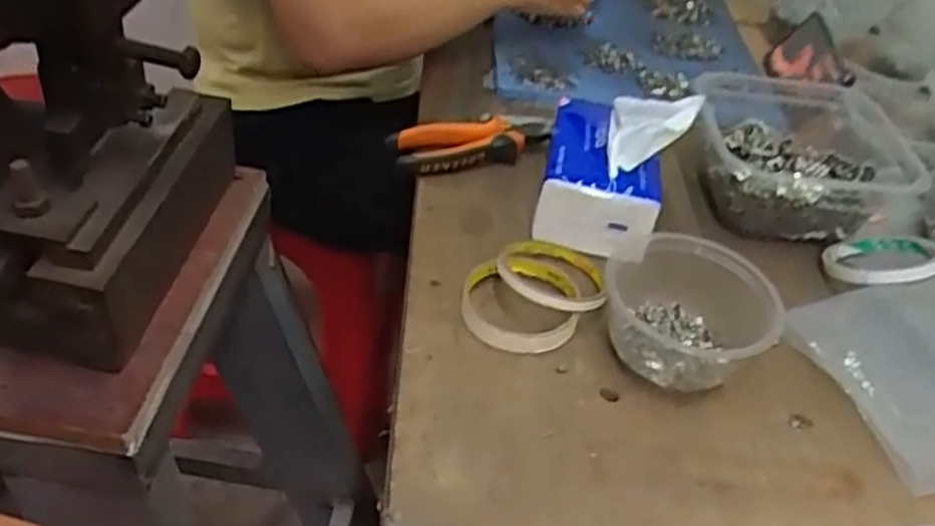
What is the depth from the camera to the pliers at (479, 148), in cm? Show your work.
Opposite edges: (387, 143), (553, 122)
Actual size across the view ≈ 14.9 cm
Apparent size = √((553 − 387)² + (143 − 122)²) = 167 px
Focal length ≈ 800 px
Depth = focal length × actual size / apparent size = 800 × 14.9 / 167 = 71.4 cm
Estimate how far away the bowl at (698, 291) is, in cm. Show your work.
Opposite edges: (606, 309), (784, 309)
Actual size across the view ≈ 12.3 cm
Apparent size = 784 − 606 = 178 px
Depth = focal length × actual size / apparent size = 800 × 12.3 / 178 = 55.3 cm
